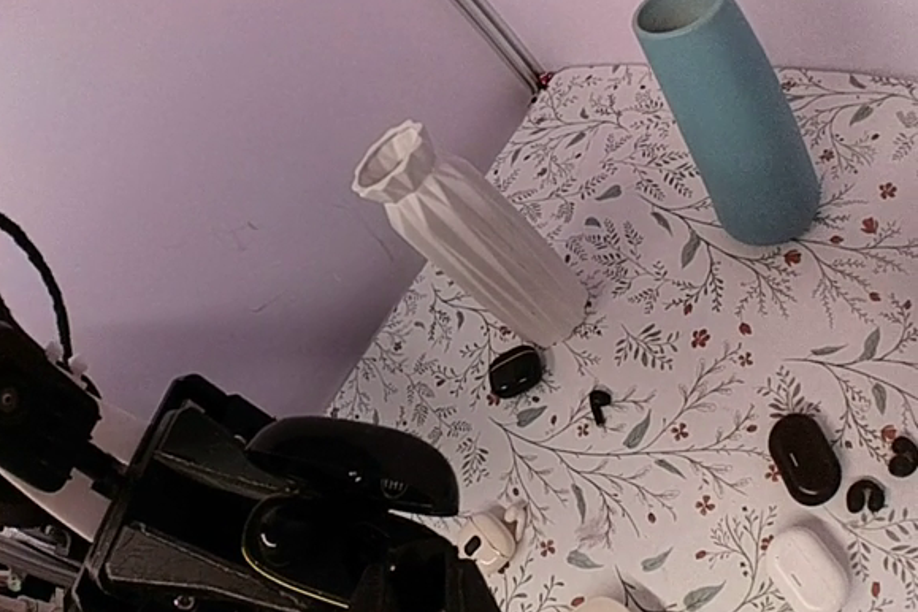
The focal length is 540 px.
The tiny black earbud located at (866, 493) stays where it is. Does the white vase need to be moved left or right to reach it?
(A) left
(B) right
B
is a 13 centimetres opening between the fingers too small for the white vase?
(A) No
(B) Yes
A
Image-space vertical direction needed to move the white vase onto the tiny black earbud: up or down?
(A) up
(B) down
B
